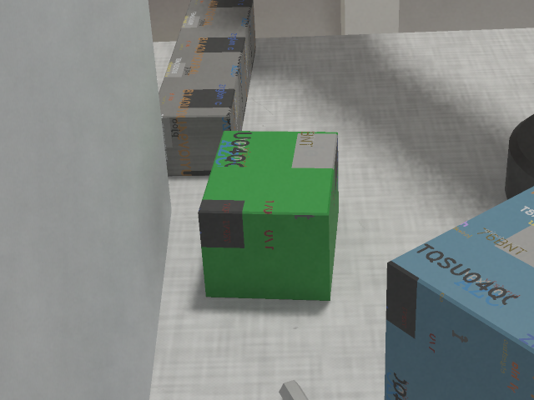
**Question:** Camera-to-box near (206, 82) range? Measure in m. Answer in a sentence.
**Answer:** Seen from the camera, the box near (206, 82) lies at a depth of 0.606 m.

**Question:** I'm trying to figure out how much farther back the point at (237, 227) is than the point at (506, 293). Any idea? Measure in m. Answer in a sentence.
**Answer:** Measured from the camera, the point at (237, 227) sits behind the point at (506, 293) by 0.187 m.

**Question:** How far is the box near (206, 82) away from the point at (506, 293)? Measure in m. Answer in a sentence.
**Answer:** The box near (206, 82) and the point at (506, 293) sit about 0.356 m from each other.

